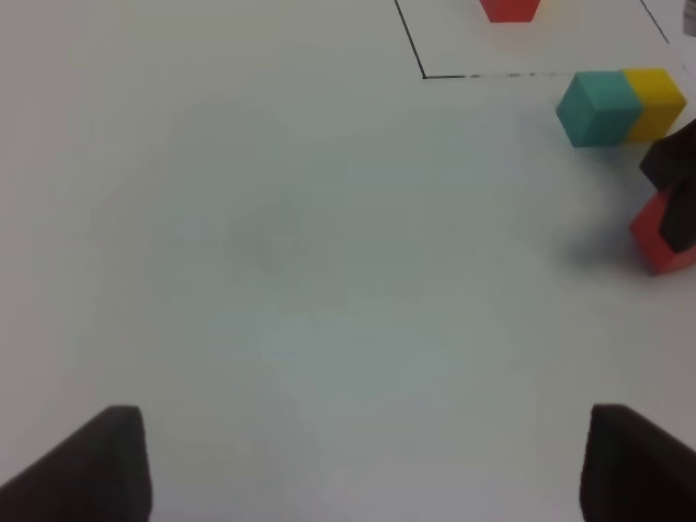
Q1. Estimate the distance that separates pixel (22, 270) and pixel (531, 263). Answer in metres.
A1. 0.289 metres

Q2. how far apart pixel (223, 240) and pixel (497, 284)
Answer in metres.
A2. 0.163 metres

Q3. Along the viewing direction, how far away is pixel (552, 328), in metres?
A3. 0.381 metres

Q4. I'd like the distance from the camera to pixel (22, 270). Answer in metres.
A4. 0.359 metres

